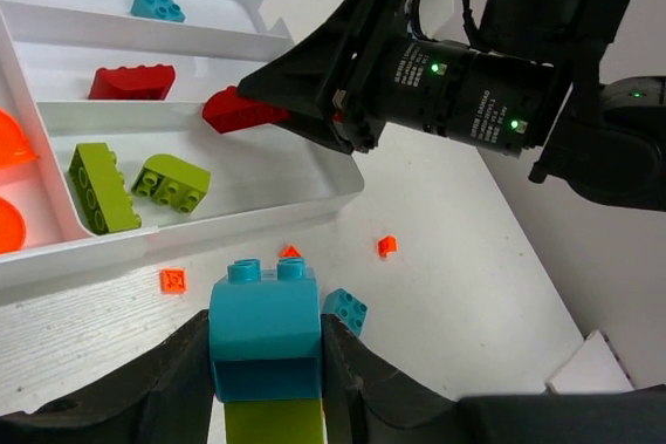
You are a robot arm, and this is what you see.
Input: Which wording, closer to or farther from, turns 'the curved red brick at (134, 81) is ___ the lens than the teal brick at (265, 325)' into a correct statement?
Output: farther from
Input: First claim: the teal brick at (265, 325) is nearer the camera than the curved red brick at (134, 81). Second claim: the curved red brick at (134, 81) is nearer the camera than the teal brick at (265, 325). Which is false, the first claim or the second claim?
Output: the second claim
Input: In standard image pixel coordinates, would the check x(the curved red brick at (134, 81)) < x(the teal brick at (265, 325)) pass?
Output: yes
Input: Which of the teal block at (157, 4) or the curved red brick at (134, 81) sits with a smaller gap to the image's upper border?
Output: the teal block
Input: To tow the curved red brick at (134, 81) over to the teal brick at (265, 325), which way should the robot drag it, right or left?
Output: right
Input: After a quarter turn clockwise of the image, which of the curved red brick at (134, 81) or the teal brick at (265, 325) lies closer to the right edge?
Output: the curved red brick
